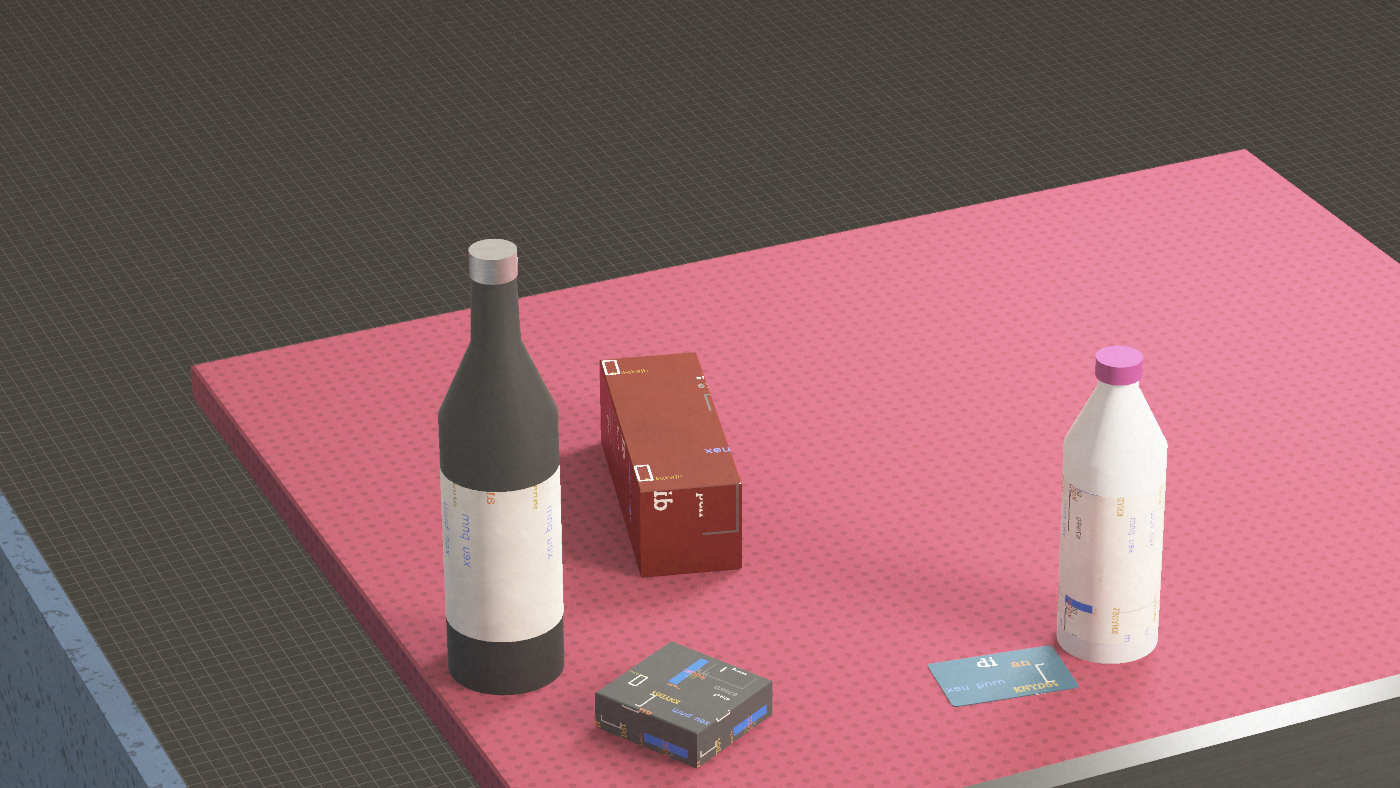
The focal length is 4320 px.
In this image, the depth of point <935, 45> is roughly 5.93m.
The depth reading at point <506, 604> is 2.75m.
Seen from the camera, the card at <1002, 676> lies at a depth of 2.79m.
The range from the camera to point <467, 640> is 2.77m.
